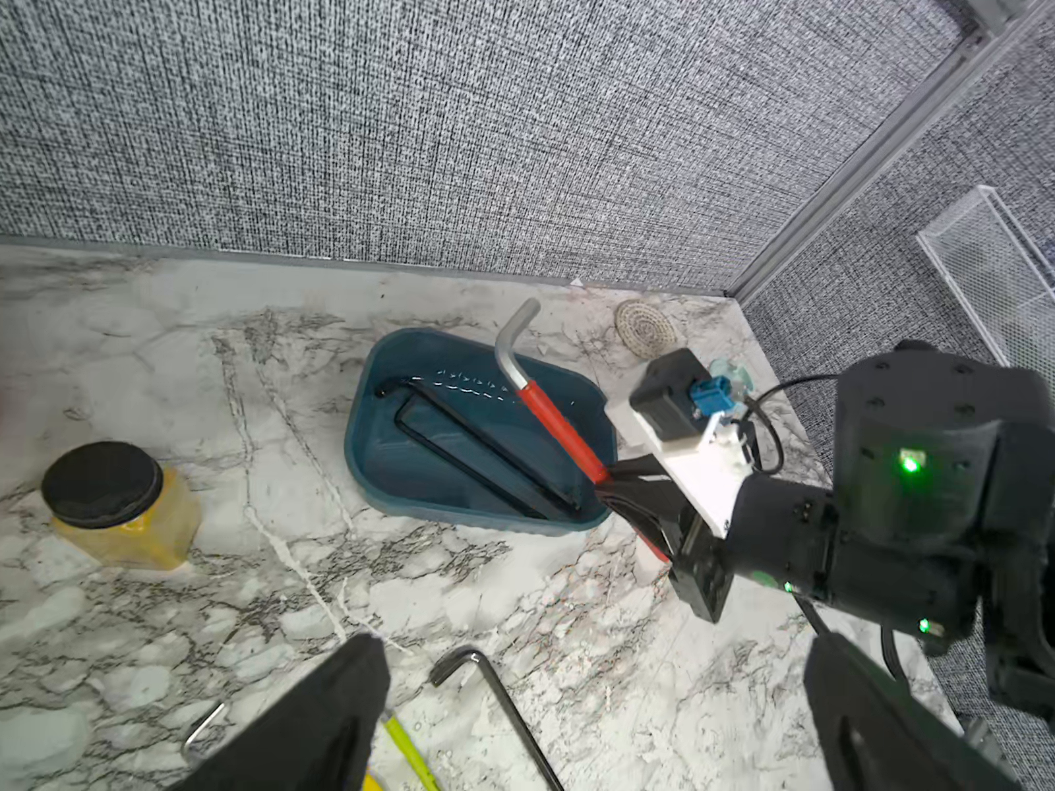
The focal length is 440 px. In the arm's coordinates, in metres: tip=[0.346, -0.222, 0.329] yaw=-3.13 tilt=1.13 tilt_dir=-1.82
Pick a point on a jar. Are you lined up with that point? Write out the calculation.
Jar: pixel (123, 506)
Going straight down, the gripper lands at: (385, 703)
Offset right in the image ≈ -0.162 m
Offset up in the image ≈ 0.078 m
Image right, in the arm's axes = (cos(yaw), sin(yaw)) = (cos(-3.13), sin(-3.13)) = (-1.000, -0.012)
Image up, in the arm's axes = (-sin(yaw), cos(yaw)) = (0.012, -1.000)
Move = offset right × image right + offset up × image up = -0.162 × (-1.000, -0.012) + 0.078 × (0.012, -1.000) = (0.163, -0.076) m
Goal = tip + move = (0.346, -0.222) + (0.163, -0.076) = (0.509, -0.298) m
Distance to move = √(0.163² + (-0.076)²) = 0.180 m
Lined up (within 0.02 m)? 0.180 ≥ 0.02, so no
